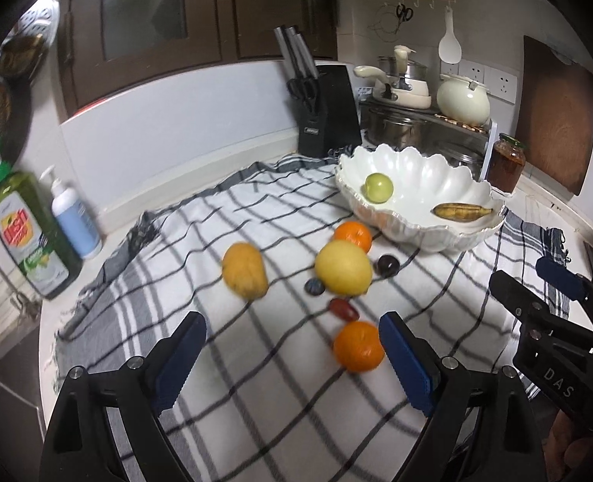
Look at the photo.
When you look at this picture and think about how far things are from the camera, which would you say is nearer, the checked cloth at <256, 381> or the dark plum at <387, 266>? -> The checked cloth is closer.
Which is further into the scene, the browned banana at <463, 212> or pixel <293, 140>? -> Pixel <293, 140> is farther.
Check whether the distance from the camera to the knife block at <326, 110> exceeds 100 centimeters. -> Nope.
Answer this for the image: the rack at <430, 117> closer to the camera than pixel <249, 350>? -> Nope.
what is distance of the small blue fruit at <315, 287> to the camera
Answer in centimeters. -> 24.6 centimeters, roughly.
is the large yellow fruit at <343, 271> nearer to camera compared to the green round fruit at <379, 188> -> Yep.
